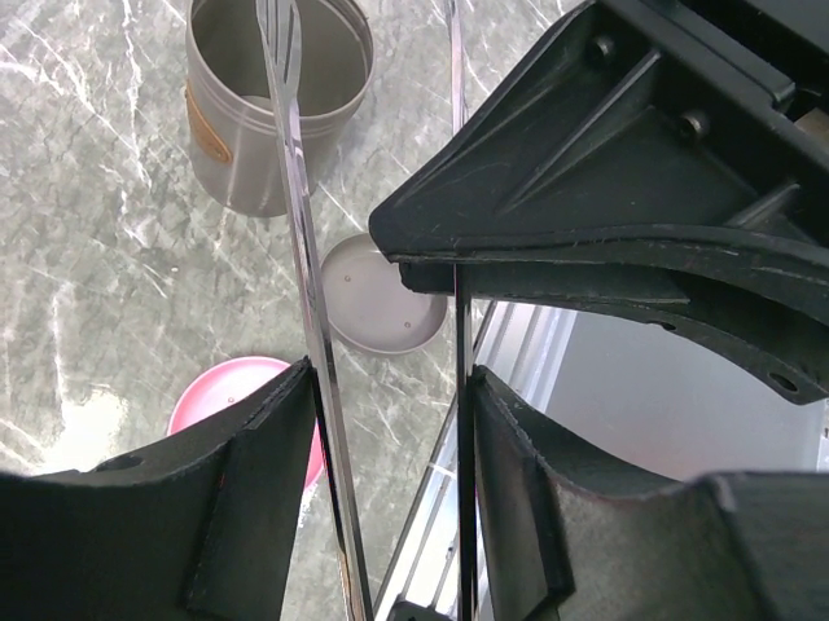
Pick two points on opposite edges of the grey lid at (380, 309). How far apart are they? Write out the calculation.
Actual size ≈ 11.2 cm
Opposite edges: (322, 262), (424, 344)
Apparent size = √((424 - 322)² + (344 - 262)²) = 131 px
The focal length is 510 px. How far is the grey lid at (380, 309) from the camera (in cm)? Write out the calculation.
Distance from the camera = focal length · actual size / apparent size = 510 · 11.2 / 131 = 43.6 cm
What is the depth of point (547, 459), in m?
0.079
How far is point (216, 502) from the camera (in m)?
0.075
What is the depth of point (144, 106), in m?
0.395
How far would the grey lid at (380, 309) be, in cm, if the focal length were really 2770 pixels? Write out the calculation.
Distance from the camera = focal length · actual size / apparent size = 2770 · 11.2 / 131 = 236.8 cm
